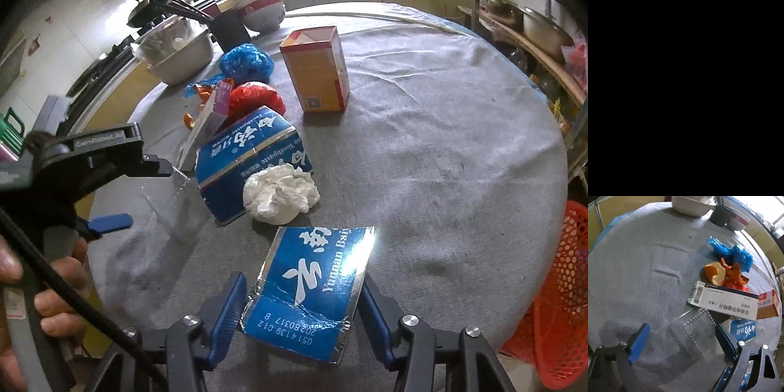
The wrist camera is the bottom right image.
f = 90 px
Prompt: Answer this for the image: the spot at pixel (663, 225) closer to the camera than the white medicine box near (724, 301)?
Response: no

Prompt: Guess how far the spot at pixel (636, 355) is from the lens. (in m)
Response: ~0.062 m

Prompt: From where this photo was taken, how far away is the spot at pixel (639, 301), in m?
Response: ~0.132 m

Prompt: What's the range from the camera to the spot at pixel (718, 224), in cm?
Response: ~29.2 cm

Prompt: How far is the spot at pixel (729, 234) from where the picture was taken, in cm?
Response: ~29.5 cm

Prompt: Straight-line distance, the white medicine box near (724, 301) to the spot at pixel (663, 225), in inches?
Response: ~9.6 in

